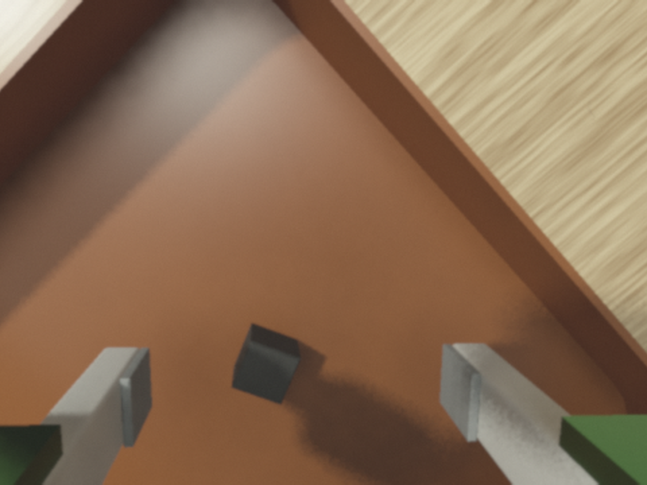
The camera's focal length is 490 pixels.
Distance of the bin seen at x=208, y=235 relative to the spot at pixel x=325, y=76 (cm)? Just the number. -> 7.7
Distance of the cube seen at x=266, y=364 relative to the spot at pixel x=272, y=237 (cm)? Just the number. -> 5.0
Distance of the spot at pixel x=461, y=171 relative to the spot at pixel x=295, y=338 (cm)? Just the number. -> 9.6
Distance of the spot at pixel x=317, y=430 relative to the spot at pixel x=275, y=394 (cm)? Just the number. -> 4.0
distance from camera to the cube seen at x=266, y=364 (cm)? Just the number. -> 18.5
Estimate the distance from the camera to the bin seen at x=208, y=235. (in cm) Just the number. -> 19.4
